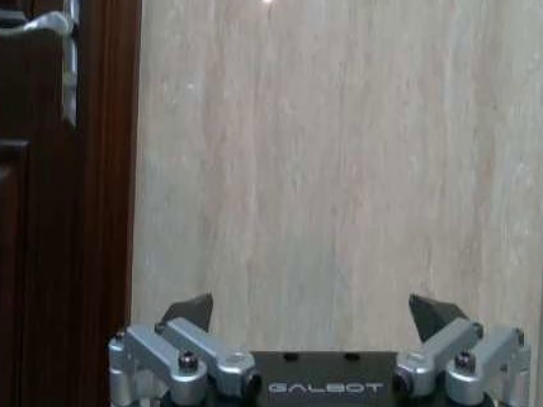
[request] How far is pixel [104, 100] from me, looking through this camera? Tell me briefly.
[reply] Pixel [104, 100] sits about 48.5 centimeters away.
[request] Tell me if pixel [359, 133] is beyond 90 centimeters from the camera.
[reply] No.
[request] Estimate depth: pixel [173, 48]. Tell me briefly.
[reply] I'd estimate 49.9 centimeters.
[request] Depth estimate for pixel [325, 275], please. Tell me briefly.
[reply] Estimated at 51.9 centimeters.
